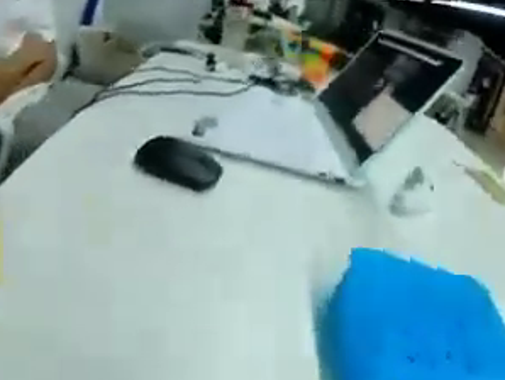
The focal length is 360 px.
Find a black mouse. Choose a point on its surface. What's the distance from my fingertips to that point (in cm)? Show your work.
Where the fingertips would meet: at (231, 370), depth ≈ 12.8 cm
Black mouse: at (180, 162), depth ≈ 37.9 cm
Ahead = object depth - fingertip depth = 37.9 - 12.8 = 25.1 cm
Right of the fingertips ≈ -3.4 cm
Down from the fingertips ≈ -12.2 cm
Distance = sqrt(ahead^2 + right^2 + down^2) = sqrt(25.1^2 + (-3.4)^2 + (-12.2)^2) = 28.1 cm
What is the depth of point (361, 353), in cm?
20.9
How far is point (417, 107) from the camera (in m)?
0.387
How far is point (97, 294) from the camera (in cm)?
24.7
